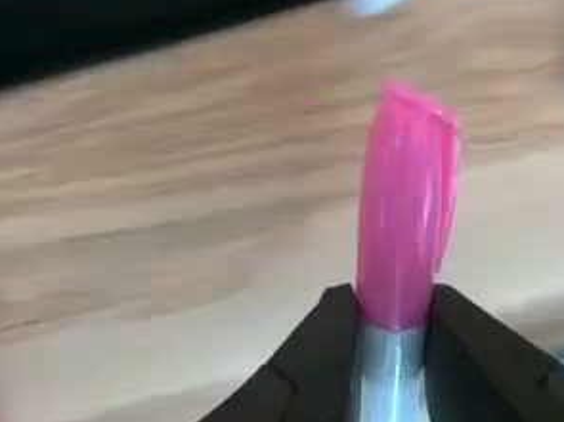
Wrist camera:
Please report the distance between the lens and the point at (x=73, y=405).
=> 15 cm
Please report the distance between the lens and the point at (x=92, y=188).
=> 13 cm
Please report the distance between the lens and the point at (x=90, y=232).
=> 13 cm
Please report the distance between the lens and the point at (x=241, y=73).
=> 12 cm
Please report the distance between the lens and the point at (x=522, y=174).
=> 14 cm
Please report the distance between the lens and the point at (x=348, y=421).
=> 7 cm
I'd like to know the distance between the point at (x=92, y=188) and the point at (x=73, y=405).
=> 6 cm
